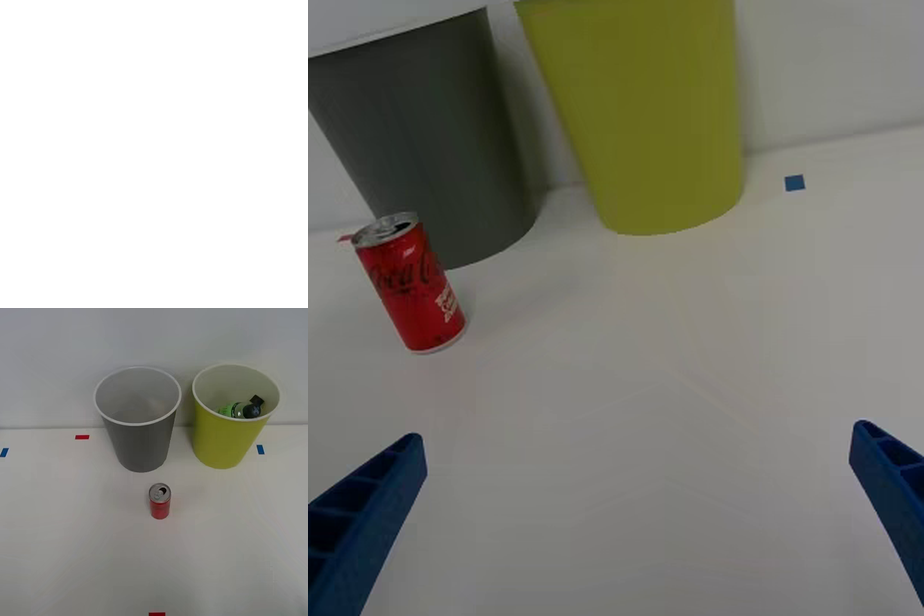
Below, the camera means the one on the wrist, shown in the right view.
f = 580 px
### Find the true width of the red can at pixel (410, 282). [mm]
Around 52 mm, I'd say.

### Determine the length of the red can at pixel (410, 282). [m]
0.111 m end to end.

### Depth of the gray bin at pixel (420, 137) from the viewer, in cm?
It's 52.6 cm away.

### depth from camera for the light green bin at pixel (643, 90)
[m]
Around 0.479 m.

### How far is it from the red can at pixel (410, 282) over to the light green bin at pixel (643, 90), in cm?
About 24.1 cm apart.

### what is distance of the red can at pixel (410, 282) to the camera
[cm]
I'd say 43.6 cm.

